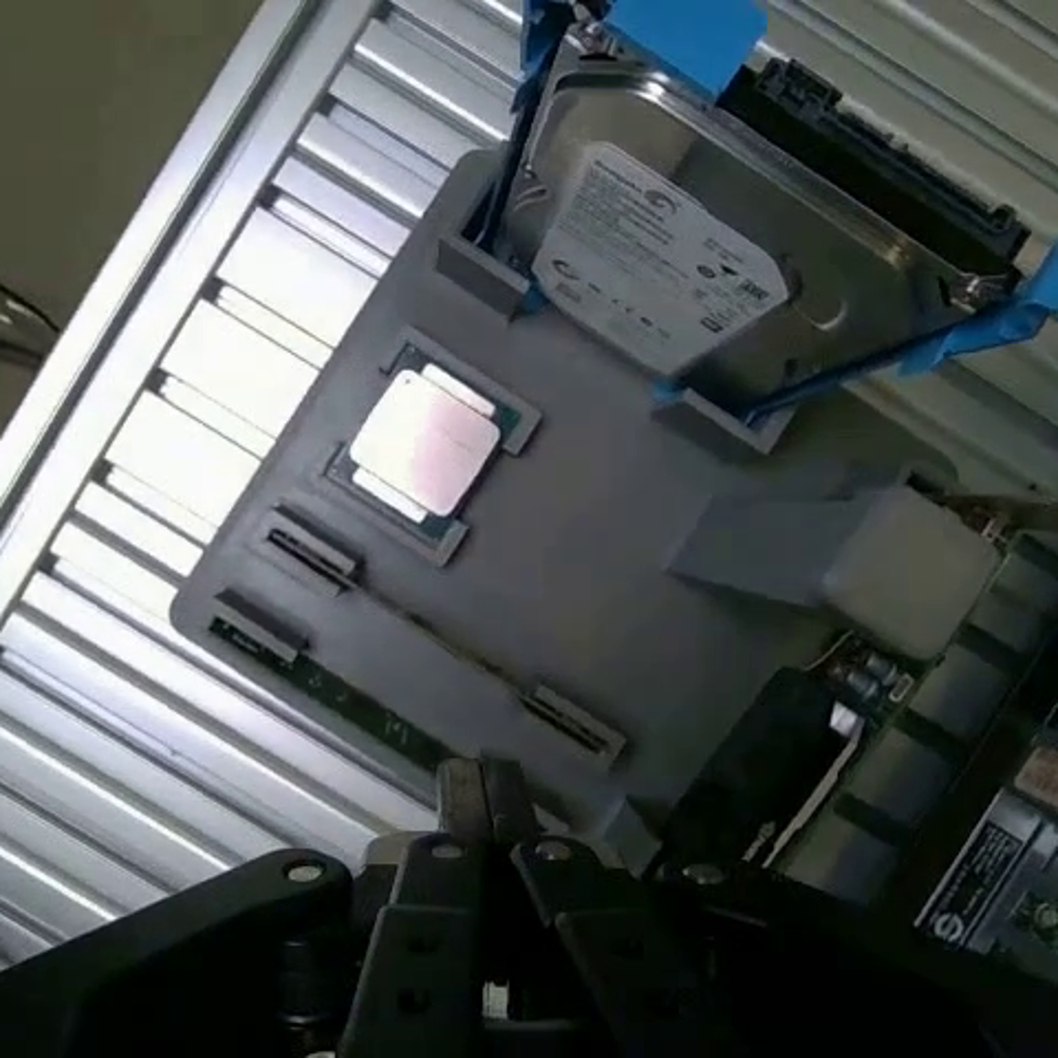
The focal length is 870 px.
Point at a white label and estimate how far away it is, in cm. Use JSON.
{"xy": [655, 239], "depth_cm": 21.6}
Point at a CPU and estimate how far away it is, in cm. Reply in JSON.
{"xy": [424, 441], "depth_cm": 30.0}
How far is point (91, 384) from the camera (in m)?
0.328
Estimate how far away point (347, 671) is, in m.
0.317
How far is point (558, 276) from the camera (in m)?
0.274
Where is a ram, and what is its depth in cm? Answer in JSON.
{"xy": [338, 688], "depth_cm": 30.6}
